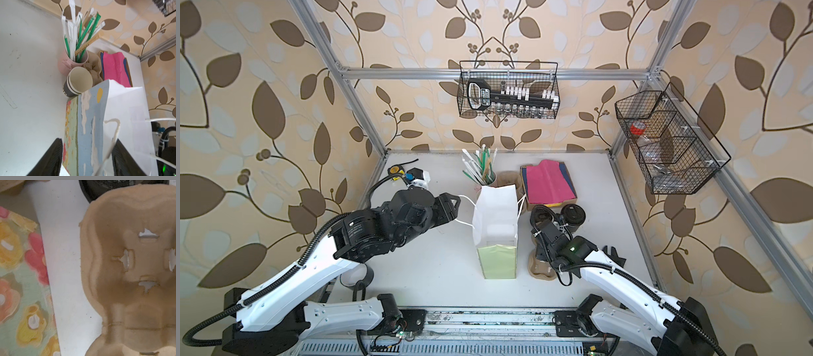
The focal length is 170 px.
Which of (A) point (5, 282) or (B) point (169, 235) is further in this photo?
(A) point (5, 282)

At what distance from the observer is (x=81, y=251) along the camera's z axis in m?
0.139

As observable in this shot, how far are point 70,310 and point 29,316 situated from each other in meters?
0.042

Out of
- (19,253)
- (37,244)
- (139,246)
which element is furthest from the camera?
(37,244)

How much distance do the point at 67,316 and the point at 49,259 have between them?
0.066 m

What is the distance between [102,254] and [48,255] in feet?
0.338

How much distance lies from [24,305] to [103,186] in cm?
12.5

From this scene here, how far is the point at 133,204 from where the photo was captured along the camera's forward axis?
0.124m

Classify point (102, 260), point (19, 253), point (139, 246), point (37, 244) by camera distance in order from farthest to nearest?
point (37, 244), point (19, 253), point (139, 246), point (102, 260)

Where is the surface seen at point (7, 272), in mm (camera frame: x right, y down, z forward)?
(-64, 5, 175)

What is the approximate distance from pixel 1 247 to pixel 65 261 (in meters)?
0.060

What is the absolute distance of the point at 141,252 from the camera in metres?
0.163

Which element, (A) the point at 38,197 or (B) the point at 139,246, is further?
(A) the point at 38,197

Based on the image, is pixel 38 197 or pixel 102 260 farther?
pixel 38 197

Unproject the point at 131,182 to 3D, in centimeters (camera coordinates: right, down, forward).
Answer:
(4.0, -7.3, 15.7)

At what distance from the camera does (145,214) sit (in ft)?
0.424

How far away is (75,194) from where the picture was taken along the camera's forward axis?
8.48 inches

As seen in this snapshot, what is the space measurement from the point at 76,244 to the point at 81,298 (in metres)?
0.058

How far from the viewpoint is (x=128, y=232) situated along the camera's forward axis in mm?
158

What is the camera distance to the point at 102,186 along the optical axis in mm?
164

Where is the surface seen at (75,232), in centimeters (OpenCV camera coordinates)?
(-1.1, -3.8, 21.2)

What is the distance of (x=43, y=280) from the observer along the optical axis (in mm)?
210

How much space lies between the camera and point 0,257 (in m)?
0.174
